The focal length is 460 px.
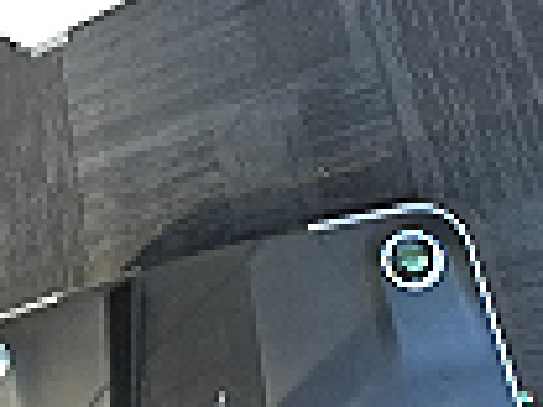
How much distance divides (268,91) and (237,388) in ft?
1.71

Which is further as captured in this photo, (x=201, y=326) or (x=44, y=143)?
(x=44, y=143)

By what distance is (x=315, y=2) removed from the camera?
32.19 inches

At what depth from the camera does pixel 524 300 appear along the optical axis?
2.089 feet

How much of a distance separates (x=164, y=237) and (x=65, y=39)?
51.1 cm

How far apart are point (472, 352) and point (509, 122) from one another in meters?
0.42

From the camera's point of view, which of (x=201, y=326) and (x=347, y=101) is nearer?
(x=201, y=326)

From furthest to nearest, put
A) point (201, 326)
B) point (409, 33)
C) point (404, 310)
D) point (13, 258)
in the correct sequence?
point (13, 258), point (409, 33), point (201, 326), point (404, 310)

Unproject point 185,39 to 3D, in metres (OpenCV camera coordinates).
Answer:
(-0.168, -0.324, 0.908)

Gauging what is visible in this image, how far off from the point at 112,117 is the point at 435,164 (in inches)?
25.18

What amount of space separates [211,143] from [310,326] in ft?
1.59

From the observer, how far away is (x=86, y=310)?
57.8cm

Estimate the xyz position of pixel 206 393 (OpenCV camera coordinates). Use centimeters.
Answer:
(-7.2, 21.4, 51.6)

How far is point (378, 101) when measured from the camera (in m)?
0.75

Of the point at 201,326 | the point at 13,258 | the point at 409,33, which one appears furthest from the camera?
the point at 13,258

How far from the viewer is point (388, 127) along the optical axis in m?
0.74

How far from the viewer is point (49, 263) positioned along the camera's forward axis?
37.61 inches

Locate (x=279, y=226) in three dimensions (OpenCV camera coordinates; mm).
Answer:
(15, 40, 781)

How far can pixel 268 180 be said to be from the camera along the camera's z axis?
806 mm

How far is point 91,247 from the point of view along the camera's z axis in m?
0.92

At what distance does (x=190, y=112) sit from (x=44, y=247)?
1.372ft

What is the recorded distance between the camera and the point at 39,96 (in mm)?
1026

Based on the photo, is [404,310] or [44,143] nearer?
[404,310]
